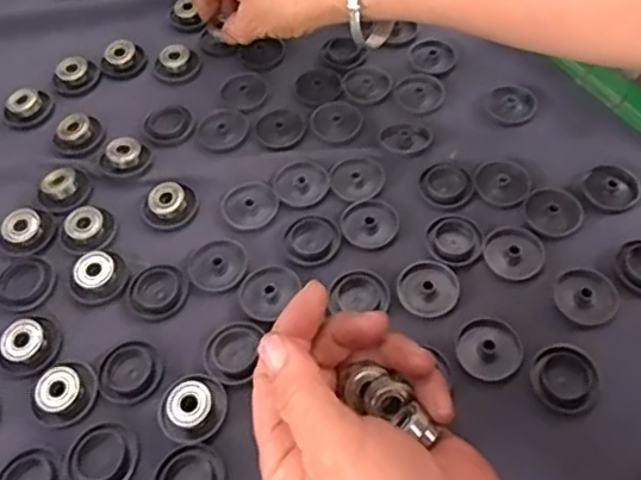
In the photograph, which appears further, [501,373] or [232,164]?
[232,164]

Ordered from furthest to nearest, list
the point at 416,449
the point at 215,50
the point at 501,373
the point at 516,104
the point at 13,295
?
the point at 215,50 > the point at 516,104 > the point at 13,295 > the point at 501,373 > the point at 416,449

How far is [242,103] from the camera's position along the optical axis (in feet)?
1.530

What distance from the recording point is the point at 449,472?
263mm

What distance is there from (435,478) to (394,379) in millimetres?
52

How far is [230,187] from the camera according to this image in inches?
16.99

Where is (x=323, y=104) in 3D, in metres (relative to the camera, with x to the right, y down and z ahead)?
(0.002, -0.092, 0.459)

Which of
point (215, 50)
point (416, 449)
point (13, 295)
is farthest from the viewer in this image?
point (215, 50)

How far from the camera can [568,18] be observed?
33.9cm

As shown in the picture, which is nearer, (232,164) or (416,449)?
(416,449)

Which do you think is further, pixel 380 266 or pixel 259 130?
pixel 259 130

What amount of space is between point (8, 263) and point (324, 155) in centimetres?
19.8

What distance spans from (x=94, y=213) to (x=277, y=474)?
0.218 metres

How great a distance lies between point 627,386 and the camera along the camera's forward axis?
0.351 metres

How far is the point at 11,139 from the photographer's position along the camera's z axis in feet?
1.549

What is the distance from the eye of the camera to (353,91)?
1.523ft

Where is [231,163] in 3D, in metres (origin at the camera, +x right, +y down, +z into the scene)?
(-0.056, -0.049, 0.440)

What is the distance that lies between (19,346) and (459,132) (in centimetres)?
28.3

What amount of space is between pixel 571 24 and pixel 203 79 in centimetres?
25.8

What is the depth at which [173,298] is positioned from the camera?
395mm

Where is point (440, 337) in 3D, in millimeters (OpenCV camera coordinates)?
(63, 50, 367)

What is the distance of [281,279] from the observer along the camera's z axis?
39.3 centimetres

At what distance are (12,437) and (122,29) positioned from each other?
296 millimetres
